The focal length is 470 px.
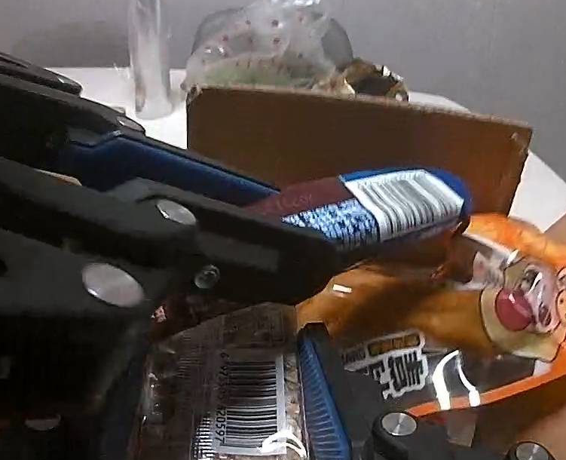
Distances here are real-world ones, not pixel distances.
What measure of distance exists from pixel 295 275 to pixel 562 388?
9.7cm

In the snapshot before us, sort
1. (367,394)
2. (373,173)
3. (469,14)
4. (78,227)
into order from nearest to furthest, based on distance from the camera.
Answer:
(78,227) → (367,394) → (373,173) → (469,14)

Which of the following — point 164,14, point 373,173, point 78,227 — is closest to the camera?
point 78,227

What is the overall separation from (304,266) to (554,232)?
0.122m

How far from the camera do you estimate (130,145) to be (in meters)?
0.104

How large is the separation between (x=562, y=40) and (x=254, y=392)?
131.6 cm

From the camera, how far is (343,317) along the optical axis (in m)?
0.161

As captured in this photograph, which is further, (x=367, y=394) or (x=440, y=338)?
(x=440, y=338)

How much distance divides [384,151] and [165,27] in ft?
1.623

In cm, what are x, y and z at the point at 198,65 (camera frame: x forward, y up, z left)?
(63.3, 23.8, 11.8)

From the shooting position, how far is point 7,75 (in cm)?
9.8

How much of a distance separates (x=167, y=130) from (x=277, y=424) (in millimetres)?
526

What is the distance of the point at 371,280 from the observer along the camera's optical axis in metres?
0.169

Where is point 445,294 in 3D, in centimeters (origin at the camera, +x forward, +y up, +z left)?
(14.9, -2.2, -5.5)

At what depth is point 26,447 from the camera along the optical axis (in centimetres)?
6.3

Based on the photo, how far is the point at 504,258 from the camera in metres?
0.145

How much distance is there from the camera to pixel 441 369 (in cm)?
13.5

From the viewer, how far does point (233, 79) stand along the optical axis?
59.4cm

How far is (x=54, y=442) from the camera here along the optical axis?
67mm

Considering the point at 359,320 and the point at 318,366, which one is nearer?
the point at 318,366

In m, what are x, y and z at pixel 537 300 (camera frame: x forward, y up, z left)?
(0.126, -0.022, -0.079)

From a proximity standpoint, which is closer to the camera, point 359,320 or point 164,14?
point 359,320

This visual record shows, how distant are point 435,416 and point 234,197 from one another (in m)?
0.089
